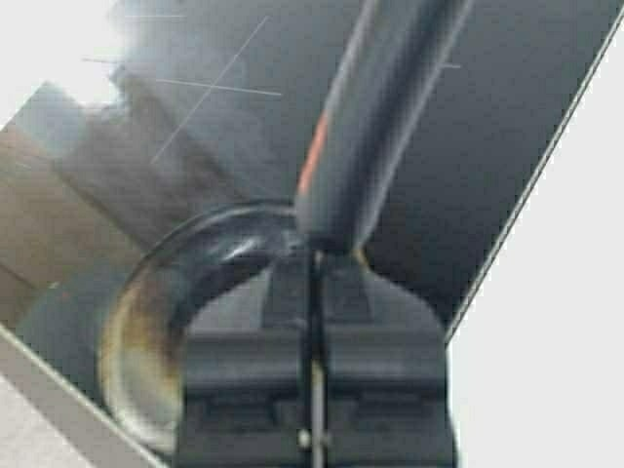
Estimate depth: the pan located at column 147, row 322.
The pan located at column 147, row 322 sits about 48.1 centimetres away.
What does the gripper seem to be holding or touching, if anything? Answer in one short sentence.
It seems to be holding or touching a dark handle with an orange stripe.
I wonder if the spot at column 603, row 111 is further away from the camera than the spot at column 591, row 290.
Yes.
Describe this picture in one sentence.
A black gripper is at a dark handle with an orange stripe, above a round, shiny pan-like object on a dark, glossy surface with pale areas around it.
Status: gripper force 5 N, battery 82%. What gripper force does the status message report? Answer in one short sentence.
The reported gripper force is 5 N.
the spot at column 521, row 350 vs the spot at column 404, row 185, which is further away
It's the spot at column 404, row 185.
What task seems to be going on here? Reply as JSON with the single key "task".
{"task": "handling a pan by its handle or using a utensil at it"}
